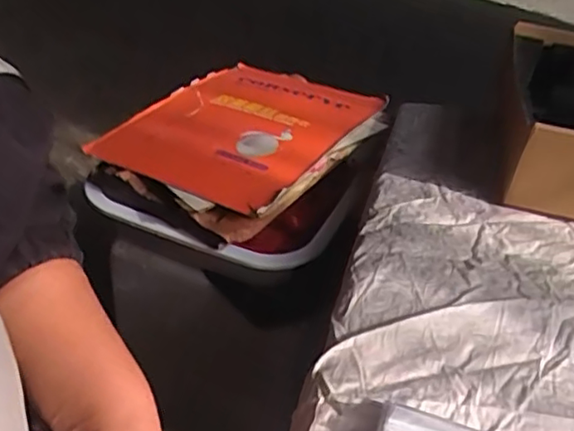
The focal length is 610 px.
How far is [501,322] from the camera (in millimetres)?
463

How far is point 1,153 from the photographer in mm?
286

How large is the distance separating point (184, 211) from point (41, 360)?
1.014ft

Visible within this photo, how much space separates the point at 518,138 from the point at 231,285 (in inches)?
14.97

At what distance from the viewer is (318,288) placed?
645 millimetres

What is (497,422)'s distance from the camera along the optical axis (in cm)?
39.1

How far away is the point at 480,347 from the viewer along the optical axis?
0.446m

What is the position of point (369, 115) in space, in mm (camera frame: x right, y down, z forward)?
(108, -131, 792)

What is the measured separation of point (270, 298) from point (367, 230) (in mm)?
165

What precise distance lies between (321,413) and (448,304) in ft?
0.460

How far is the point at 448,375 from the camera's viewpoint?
0.421 meters

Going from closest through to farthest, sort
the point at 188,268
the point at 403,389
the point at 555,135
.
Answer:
the point at 403,389 < the point at 555,135 < the point at 188,268

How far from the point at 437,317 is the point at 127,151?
423 millimetres

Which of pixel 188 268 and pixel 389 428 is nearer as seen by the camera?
pixel 389 428

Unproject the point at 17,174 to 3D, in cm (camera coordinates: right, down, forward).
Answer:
(-12.9, -2.0, 29.1)

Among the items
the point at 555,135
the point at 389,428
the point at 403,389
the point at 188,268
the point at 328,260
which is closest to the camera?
the point at 389,428

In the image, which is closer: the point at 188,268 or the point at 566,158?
the point at 566,158

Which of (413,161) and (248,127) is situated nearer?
(413,161)

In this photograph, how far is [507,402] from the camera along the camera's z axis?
1.316 feet

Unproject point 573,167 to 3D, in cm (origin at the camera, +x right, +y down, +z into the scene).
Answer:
(26.2, -4.4, 55.3)

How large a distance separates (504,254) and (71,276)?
1.209 ft

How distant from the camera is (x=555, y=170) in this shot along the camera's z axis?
0.564 metres

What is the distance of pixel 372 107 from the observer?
79.8 centimetres
